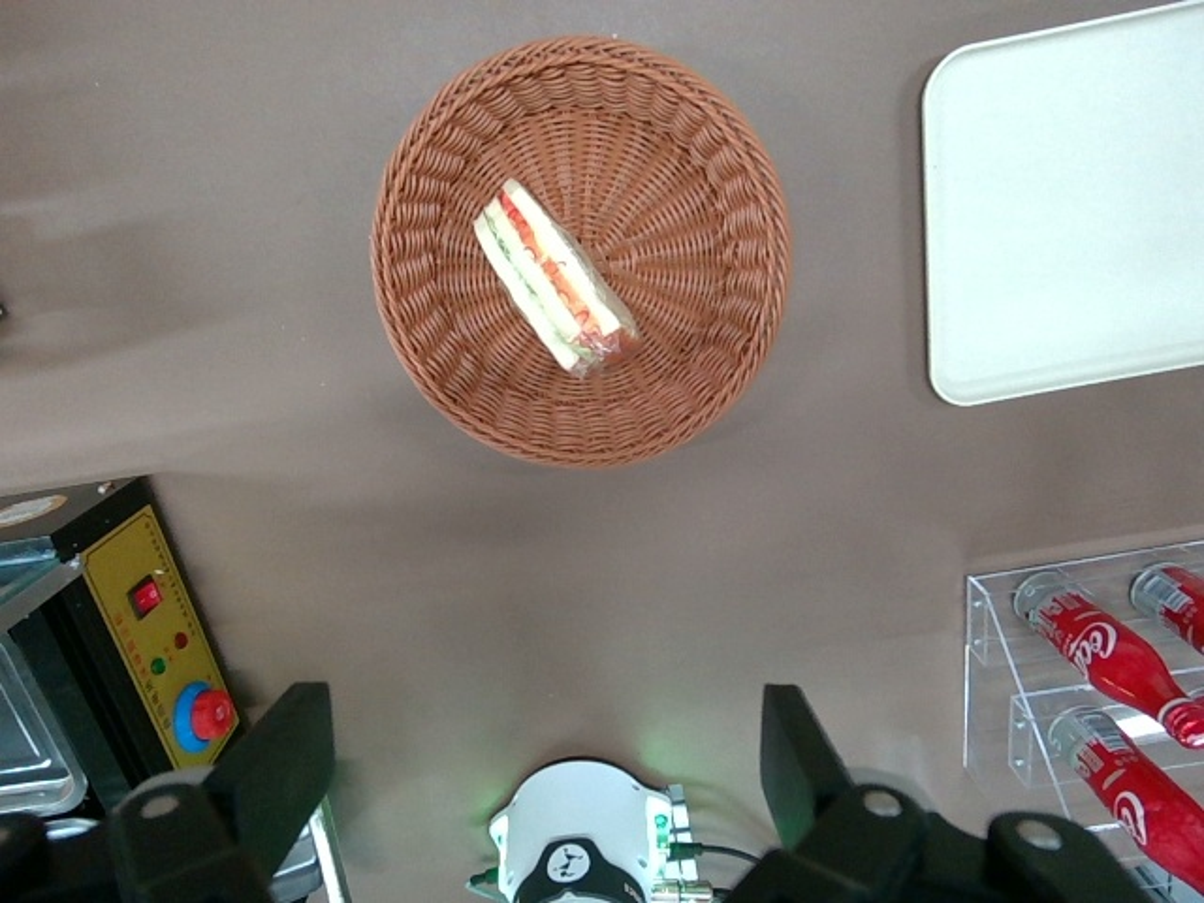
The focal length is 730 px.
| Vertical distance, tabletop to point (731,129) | 2 in |
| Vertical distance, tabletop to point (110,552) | 3 in |
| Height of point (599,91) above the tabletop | 1 in |
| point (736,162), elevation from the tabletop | 2 in |
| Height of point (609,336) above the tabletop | 5 in |
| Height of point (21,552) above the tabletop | 5 in |
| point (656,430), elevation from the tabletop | 2 in |
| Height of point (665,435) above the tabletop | 2 in |
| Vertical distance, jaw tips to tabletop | 18 in |
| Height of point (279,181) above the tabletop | 0 in |
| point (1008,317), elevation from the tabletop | 0 in |
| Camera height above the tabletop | 23 in |
